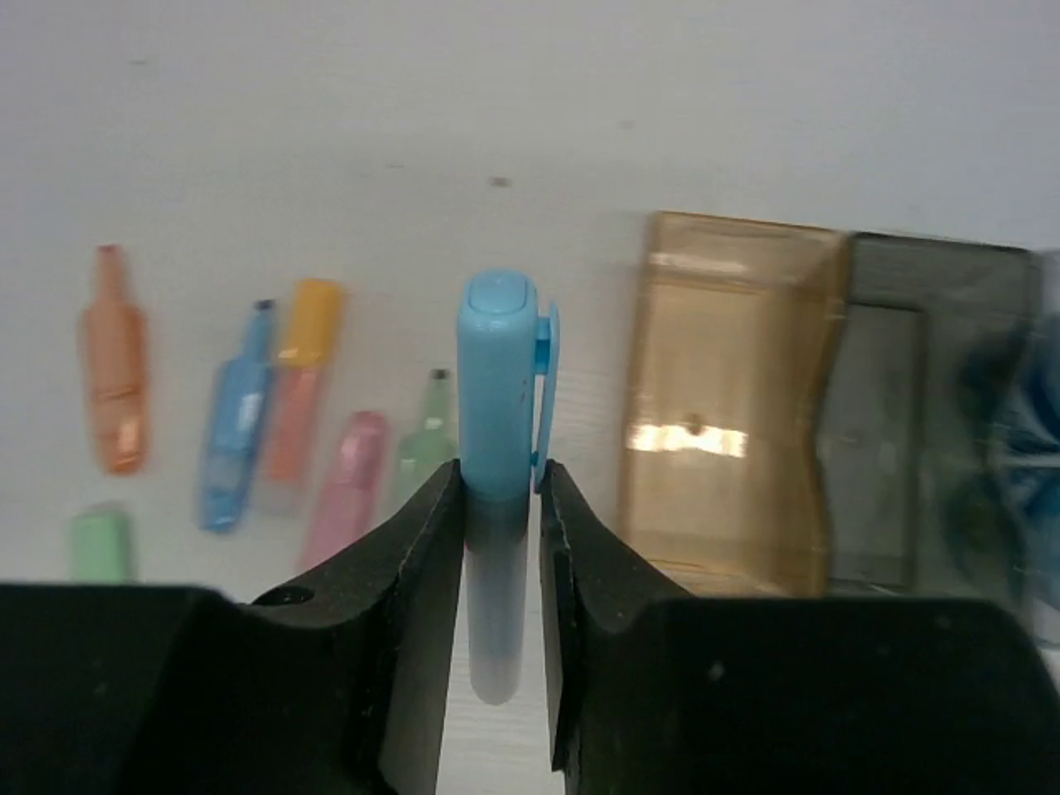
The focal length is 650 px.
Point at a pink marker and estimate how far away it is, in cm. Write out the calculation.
Location: (343, 509)
Endpoints: (323, 486), (375, 502)
Span in pixels = √((375 − 323)² + (502 − 486)²) = 54 px
Physical span ≈ 2.6 cm
Depth = focal length × physical span ÷ span in pixels = 650 × 2.6 ÷ 54 = 31.3 cm
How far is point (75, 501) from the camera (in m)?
0.323
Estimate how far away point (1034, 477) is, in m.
0.272
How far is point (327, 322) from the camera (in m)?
0.318
